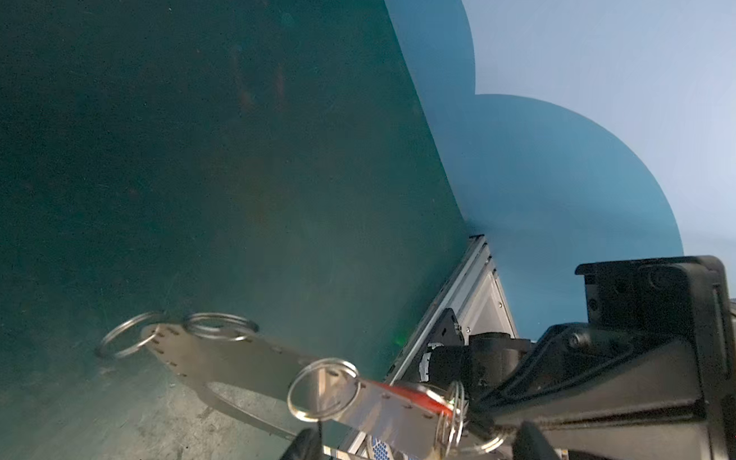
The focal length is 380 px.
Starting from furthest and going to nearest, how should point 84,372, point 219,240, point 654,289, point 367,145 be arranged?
1. point 367,145
2. point 219,240
3. point 84,372
4. point 654,289

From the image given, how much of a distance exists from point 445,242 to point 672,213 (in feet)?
1.211

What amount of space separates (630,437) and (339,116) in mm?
423

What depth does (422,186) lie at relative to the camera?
59.8 cm

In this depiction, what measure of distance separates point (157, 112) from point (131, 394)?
0.630ft

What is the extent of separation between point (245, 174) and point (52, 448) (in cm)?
21.5

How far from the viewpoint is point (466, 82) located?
2.045ft

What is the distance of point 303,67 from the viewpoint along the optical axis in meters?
0.441

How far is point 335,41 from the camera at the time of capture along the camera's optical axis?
0.491 m

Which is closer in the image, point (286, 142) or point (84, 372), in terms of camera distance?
point (84, 372)

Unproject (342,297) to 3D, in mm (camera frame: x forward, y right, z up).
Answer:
(431, -25, -71)

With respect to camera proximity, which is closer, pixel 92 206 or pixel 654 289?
pixel 654 289

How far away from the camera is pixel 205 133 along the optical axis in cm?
34.2

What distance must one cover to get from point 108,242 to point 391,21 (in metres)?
0.501

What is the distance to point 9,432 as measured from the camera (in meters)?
0.233

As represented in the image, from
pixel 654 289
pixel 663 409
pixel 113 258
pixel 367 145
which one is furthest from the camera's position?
pixel 367 145

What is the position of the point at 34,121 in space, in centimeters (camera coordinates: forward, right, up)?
(26.3, -20.3, 6.4)

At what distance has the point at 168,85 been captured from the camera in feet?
1.071

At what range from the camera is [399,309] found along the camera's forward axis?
50.3 centimetres

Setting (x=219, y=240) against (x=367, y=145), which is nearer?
(x=219, y=240)

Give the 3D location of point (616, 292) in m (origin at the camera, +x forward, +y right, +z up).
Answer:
(0.167, 0.120, -0.029)

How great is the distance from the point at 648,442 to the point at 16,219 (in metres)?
0.337

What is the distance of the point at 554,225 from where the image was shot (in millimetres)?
653
